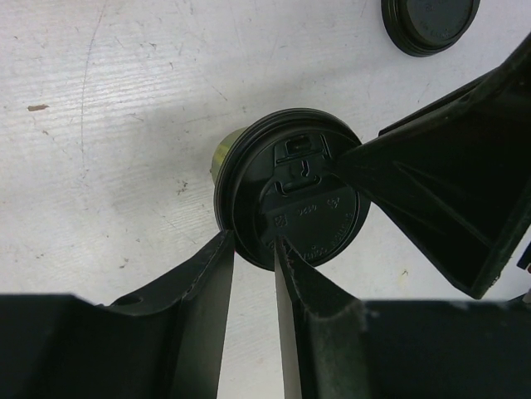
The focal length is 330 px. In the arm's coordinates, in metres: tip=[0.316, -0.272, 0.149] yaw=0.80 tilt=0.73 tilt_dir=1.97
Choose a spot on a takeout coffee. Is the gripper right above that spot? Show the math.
Takeout coffee: at (289, 195)
Spot straight below the gripper: (243, 230)
Error right in the image: about 0.024 m
Error up in the image: about 0.017 m
Image right, in the arm's axes = (cos(yaw), sin(yaw)) = (cos(0.80), sin(0.80)) = (0.697, 0.717)
Image up, in the arm's axes = (-sin(yaw), cos(yaw)) = (-0.717, 0.697)
Move = error right * image right + error up * image up = 0.024 * (0.697, 0.717) + 0.017 * (-0.717, 0.697) = (0.005, 0.029) m
Goal = tip + move = (0.316, -0.272) + (0.005, 0.029) = (0.321, -0.243) m
Distance to move = sqrt(0.005^2 + 0.029^2) = 0.029 m
Lined up (within 0.02 m)? 0.029 >= 0.02, so no
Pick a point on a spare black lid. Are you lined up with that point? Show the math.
Spare black lid: at (430, 23)
Spot straight below the gripper: (243, 230)
Error right in the image: about 0.189 m
Error up in the image: about 0.139 m
Image right, in the arm's axes = (cos(yaw), sin(yaw)) = (cos(0.80), sin(0.80)) = (0.697, 0.717)
Image up, in the arm's axes = (-sin(yaw), cos(yaw)) = (-0.717, 0.697)
Move = error right * image right + error up * image up = 0.189 * (0.697, 0.717) + 0.139 * (-0.717, 0.697) = (0.032, 0.232) m
Goal = tip + move = (0.316, -0.272) + (0.032, 0.232) = (0.348, -0.040) m
Distance to move = sqrt(0.032^2 + 0.232^2) = 0.234 m
Lined up (within 0.02 m)? 0.234 >= 0.02, so no
